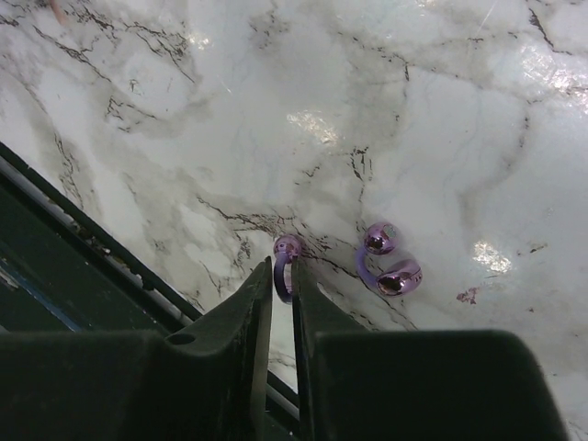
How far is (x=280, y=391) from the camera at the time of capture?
0.20 metres

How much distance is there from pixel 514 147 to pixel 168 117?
14.0 cm

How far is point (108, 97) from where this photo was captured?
0.17m

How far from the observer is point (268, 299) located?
0.414 ft

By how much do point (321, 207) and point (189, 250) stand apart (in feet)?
0.25

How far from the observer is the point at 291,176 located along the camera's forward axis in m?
0.15

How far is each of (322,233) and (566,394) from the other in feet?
0.39

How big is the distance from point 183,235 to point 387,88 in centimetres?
12.0

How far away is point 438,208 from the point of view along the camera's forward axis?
0.446ft

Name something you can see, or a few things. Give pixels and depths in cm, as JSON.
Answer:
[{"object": "tiny glossy purple earbud", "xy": [287, 248], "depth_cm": 15.5}]

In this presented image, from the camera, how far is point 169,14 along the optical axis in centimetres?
14.5

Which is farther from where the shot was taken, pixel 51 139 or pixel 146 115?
pixel 51 139

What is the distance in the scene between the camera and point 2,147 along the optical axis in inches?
8.36

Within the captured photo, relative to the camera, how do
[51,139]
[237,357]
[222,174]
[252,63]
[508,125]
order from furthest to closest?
[51,139] → [222,174] → [252,63] → [508,125] → [237,357]

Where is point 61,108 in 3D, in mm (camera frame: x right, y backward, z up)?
(-121, -183, 58)

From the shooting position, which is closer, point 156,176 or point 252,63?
point 252,63

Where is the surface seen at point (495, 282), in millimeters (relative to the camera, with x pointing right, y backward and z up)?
(77, -139, -23)

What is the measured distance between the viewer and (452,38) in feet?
0.38
